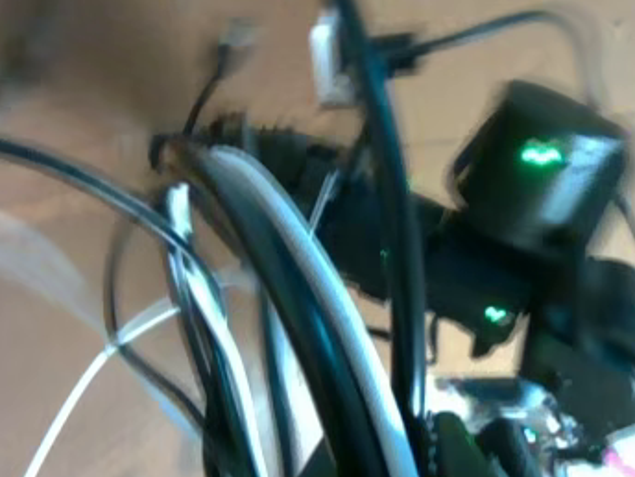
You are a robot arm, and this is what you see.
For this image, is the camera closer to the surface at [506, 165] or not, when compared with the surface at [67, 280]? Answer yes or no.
yes
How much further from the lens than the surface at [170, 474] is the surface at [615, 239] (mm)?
360
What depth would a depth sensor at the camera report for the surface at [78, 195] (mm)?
427
